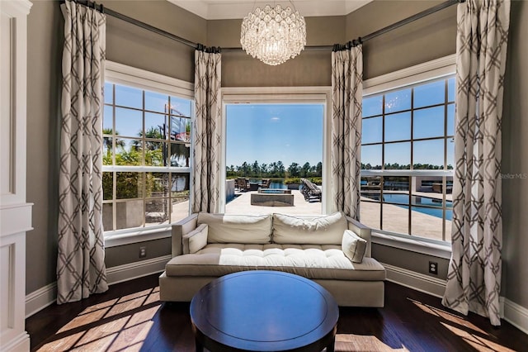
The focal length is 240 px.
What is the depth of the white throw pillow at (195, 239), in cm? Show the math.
Edge pixels: (182, 249), (208, 231)
Real size ≈ 32.0 cm
Apparent size = √((208 − 182)² + (249 − 231)²) = 32 px
Distance from the camera = focal length × real size / apparent size = 240 × 32.0 / 32 = 240.0 cm
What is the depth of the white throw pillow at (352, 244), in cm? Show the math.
Edge pixels: (353, 231), (353, 262)
Real size ≈ 28.7 cm
Apparent size = 262 − 231 = 31 px
Distance from the camera = focal length × real size / apparent size = 240 × 28.7 / 31 = 222.2 cm
